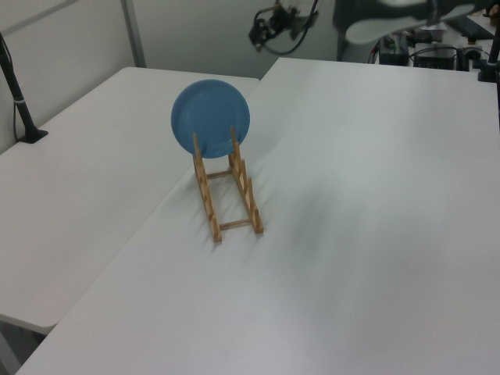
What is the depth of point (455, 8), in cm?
77.8
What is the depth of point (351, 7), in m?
0.786
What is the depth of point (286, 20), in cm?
94.8
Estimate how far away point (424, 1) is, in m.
0.772
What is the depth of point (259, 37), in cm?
100.1
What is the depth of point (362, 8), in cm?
78.0
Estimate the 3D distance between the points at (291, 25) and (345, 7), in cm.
17.9
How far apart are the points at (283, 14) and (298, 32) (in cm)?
13.7
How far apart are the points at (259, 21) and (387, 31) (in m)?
0.277
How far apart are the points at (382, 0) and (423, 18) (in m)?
0.076
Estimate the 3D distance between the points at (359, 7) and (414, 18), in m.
0.094
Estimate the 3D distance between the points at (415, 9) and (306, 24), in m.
0.323
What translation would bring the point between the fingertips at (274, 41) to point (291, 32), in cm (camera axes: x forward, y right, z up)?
0.3, 4.0, 2.3
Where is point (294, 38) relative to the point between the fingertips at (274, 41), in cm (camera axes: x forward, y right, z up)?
0.3, 4.7, 0.8
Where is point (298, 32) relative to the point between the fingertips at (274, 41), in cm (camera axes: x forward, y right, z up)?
-2.2, 5.3, 1.4
